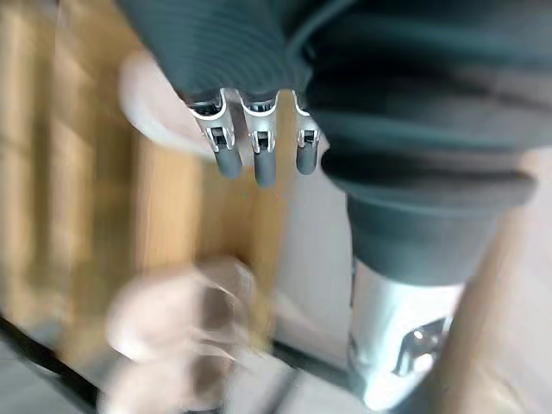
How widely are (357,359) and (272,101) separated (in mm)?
97

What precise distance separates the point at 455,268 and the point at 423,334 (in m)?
0.03

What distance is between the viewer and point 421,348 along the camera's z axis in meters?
0.08

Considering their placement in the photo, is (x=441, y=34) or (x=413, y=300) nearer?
(x=441, y=34)

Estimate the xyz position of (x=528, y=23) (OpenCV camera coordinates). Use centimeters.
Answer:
(3.9, -3.1, 4.1)

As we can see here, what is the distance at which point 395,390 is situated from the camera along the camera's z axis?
9.2cm

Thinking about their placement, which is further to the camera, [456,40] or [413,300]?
[413,300]

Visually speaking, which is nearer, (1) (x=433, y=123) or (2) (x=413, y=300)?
(1) (x=433, y=123)

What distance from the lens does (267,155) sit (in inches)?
6.23

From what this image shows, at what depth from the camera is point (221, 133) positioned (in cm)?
14.0

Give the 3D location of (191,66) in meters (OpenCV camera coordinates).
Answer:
(-0.022, -0.035, 0.063)

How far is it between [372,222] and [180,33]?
5.7 cm

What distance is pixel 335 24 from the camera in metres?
0.04

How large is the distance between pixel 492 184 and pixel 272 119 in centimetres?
9.7

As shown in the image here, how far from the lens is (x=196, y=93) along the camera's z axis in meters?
0.08

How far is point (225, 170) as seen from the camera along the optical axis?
0.571 ft

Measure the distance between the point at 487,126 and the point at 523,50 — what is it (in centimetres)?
1.2

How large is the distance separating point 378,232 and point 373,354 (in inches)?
1.93

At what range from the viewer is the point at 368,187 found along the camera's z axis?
0.183ft

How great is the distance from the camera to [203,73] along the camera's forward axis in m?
0.06

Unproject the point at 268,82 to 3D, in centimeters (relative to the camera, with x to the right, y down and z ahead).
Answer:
(-0.4, -3.3, 6.5)
